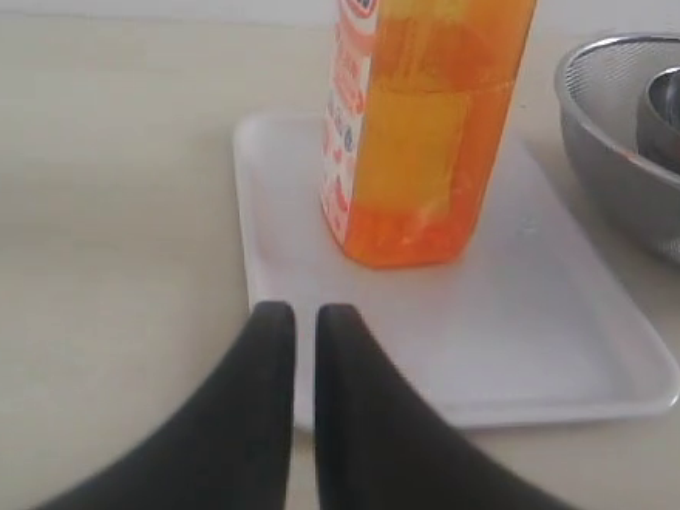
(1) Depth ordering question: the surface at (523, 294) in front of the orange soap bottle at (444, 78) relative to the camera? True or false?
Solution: false
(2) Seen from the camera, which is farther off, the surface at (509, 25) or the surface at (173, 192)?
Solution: the surface at (173, 192)
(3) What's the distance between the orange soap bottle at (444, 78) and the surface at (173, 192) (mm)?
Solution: about 186 millimeters
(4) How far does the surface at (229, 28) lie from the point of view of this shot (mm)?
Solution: about 640 millimeters
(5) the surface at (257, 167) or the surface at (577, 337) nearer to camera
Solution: the surface at (577, 337)
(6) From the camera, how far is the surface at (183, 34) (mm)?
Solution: about 620 millimeters
